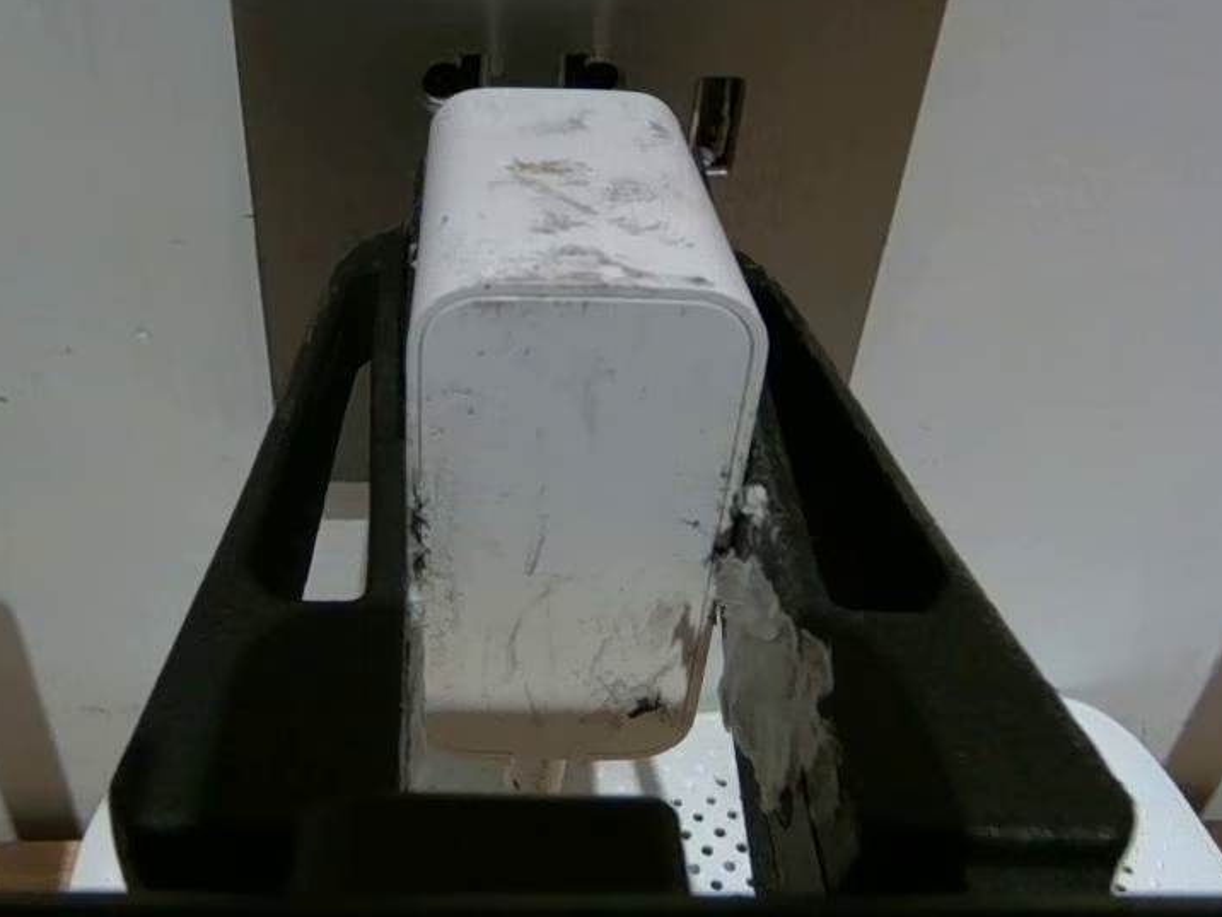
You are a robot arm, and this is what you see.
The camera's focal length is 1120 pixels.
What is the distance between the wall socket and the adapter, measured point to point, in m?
0.076

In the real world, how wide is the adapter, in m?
0.030

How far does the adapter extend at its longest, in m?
0.070

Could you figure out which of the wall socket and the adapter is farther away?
wall socket

